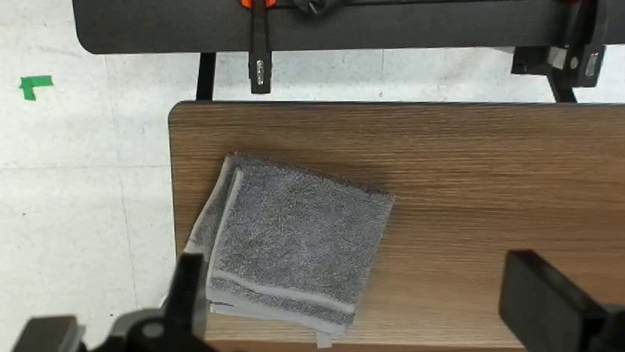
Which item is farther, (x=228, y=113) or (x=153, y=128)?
(x=153, y=128)

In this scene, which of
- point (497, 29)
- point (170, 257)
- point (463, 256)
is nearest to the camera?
point (497, 29)

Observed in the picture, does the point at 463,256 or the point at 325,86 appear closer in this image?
the point at 463,256

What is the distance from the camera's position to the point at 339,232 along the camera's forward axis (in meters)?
0.544

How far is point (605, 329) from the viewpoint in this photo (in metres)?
0.121

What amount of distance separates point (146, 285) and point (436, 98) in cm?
86.5

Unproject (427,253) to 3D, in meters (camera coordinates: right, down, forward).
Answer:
(0.122, 0.083, 0.599)

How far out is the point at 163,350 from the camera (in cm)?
10.2

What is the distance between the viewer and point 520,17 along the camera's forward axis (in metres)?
0.498

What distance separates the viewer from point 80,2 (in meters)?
0.477

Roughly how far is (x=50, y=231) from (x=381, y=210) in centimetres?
110.9

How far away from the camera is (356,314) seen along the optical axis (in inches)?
24.46

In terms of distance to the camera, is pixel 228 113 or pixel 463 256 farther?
pixel 463 256

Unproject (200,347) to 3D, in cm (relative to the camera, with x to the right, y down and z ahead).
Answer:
(-2.2, 3.3, 10.3)

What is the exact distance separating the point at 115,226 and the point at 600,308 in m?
1.360

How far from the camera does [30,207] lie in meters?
1.334

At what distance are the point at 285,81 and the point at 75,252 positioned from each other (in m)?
0.703

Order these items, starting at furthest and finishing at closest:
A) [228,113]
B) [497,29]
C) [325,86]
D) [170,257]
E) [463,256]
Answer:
[170,257] > [325,86] > [463,256] > [228,113] > [497,29]

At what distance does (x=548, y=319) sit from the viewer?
0.462ft

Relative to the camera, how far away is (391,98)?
124.7 cm

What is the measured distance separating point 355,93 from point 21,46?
752 millimetres

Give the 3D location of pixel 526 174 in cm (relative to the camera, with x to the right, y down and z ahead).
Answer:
(21.3, 0.0, 57.7)

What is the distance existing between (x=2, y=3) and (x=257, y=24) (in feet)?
3.180
